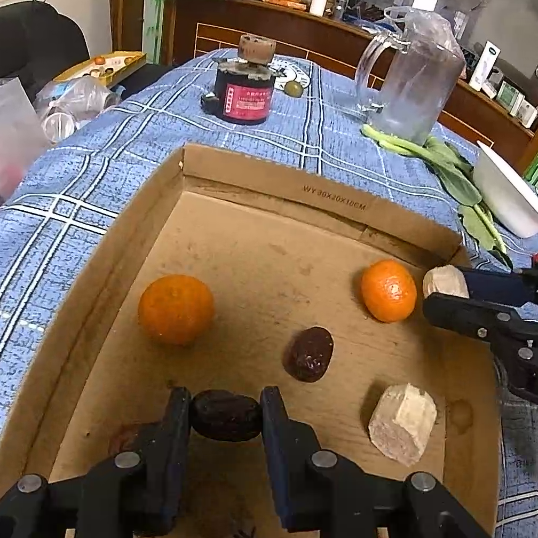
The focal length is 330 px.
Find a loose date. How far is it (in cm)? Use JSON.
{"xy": [308, 353], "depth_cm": 14.4}
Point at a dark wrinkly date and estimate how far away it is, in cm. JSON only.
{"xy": [227, 416], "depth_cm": 11.1}
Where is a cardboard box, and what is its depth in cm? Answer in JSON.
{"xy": [100, 293], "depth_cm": 14.2}
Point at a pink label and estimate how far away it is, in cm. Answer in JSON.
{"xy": [244, 93], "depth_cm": 25.4}
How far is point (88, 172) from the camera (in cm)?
20.5
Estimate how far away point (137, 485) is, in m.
0.069
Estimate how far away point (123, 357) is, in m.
0.148
